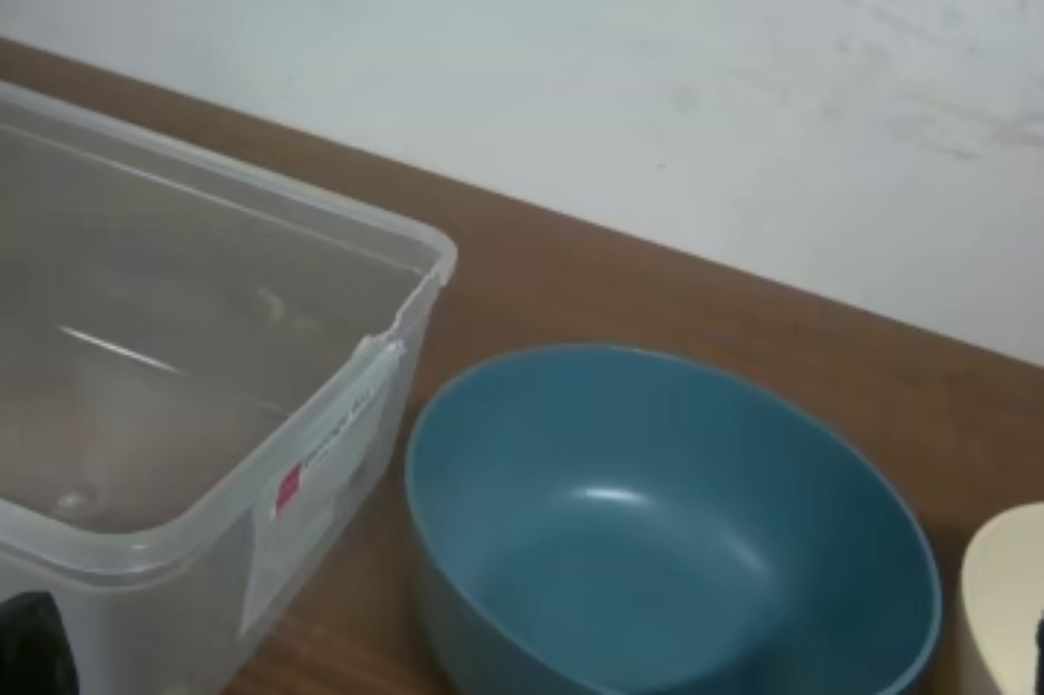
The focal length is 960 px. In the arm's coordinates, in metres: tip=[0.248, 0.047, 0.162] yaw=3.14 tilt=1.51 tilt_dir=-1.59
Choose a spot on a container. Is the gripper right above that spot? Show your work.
Container: at (101, 429)
Spot straight below the gripper: below the image
Error right in the image ≈ -0.131 m
Error up in the image ≈ 0.228 m
Image right, in the arm's axes = (cos(yaw), sin(yaw)) = (cos(3.14), sin(3.14)) = (-1.000, 0.002)
Image up, in the arm's axes = (-sin(yaw), cos(yaw)) = (-0.002, -1.000)
Move = error right × image right + error up × image up = -0.131 × (-1.000, 0.002) + 0.228 × (-0.002, -1.000) = (0.131, -0.228) m
New position = tip + move = (0.248, 0.047) + (0.131, -0.228) = (0.379, -0.181) m
Distance to move = √(0.131² + (-0.228)²) = 0.263 m
Lined up (within 0.02 m)? 0.263 ≥ 0.02, so no
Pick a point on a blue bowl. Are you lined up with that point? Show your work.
Blue bowl: at (678, 596)
Spot straight below the gripper: below the image
Error right in the image ≈ 0.092 m
Error up in the image ≈ 0.189 m
Image right, in the arm's axes = (cos(yaw), sin(yaw)) = (cos(3.14), sin(3.14)) = (-1.000, 0.002)
Image up, in the arm's axes = (-sin(yaw), cos(yaw)) = (-0.002, -1.000)
Move = error right × image right + error up × image up = 0.092 × (-1.000, 0.002) + 0.189 × (-0.002, -1.000) = (-0.092, -0.189) m
New position = tip + move = (0.248, 0.047) + (-0.092, -0.189) = (0.156, -0.142) m
Distance to move = √((-0.092)² + (-0.189)²) = 0.210 m
Lined up (within 0.02 m)? 0.210 ≥ 0.02, so no
